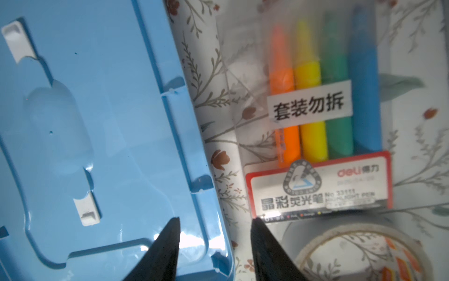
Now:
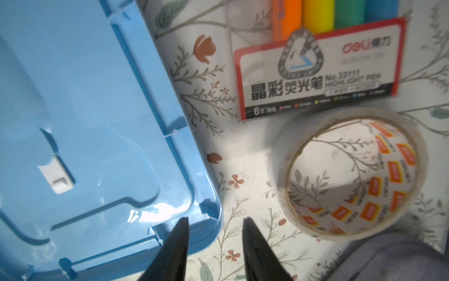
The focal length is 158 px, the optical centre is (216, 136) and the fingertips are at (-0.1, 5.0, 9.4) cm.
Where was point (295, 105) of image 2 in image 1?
[300, 215]
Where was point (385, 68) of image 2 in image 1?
[377, 188]
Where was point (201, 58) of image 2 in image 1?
[218, 166]
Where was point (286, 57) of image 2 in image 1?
[289, 180]
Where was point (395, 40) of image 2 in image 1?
[382, 168]
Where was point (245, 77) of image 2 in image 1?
[256, 193]
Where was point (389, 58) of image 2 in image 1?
[380, 181]
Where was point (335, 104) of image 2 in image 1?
[337, 214]
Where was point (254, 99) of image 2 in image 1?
[264, 210]
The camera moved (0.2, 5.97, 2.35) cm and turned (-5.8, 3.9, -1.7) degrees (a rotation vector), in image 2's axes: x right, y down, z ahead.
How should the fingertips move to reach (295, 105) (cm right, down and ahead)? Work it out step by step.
In image 1: (300, 215)
Lens distortion: small
Corrected for the turn = (300, 215) rotated by (5.8, -3.9, 1.7) degrees = (281, 196)
Disparity in y = 196 - 105 = 91 px
Pixels from centre = 196 - 136 = 60 px
Depth = (focal length * move down - pixels from centre * move ahead) / disparity = (158 * 5.97 - 60 * 2.35) / 91 = (943.26 - 141) / 91 = 802.26 / 91 = 8.8 cm
Right of the camera = (x - centre x) * depth / focal length = (295 - 216) * 8.8 / 158 = 4.4 cm
Down from the camera = (y - centre y) * depth / focal length = (105 - 136) * 8.8 / 158 = -1.7 cm
From the fingertips = (right, down, depth) - fingertips = (4.4, -1.7, 8.8) - (-0.1, 5.0, 9.4) = (4.5, -6.7, -0.6) cm
Is that point where the fingertips would close? no
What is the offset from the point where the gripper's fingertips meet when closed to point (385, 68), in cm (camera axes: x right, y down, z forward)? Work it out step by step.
In image 1: (377, 188)
Lens distortion: small
Corrected for the turn = (377, 188) rotated by (5.8, -3.9, 1.7) degrees = (351, 172)
Disparity in y = 172 - 68 = 104 px
Pixels from centre = 172 - 136 = 36 px
Depth = (focal length * move down - pixels from centre * move ahead) / disparity = (158 * 5.97 - 36 * 2.35) / 104 = (943.26 - 84.6) / 104 = 858.66 / 104 = 8.3 cm
Right of the camera ≈ 9.0 cm
Down from the camera ≈ -3.4 cm
From the fingertips = (right, down, depth) - fingertips = (9.0, -3.4, 8.3) - (-0.1, 5.0, 9.4) = (9.1, -8.4, -1.1) cm
Is that point where the fingertips would close? no
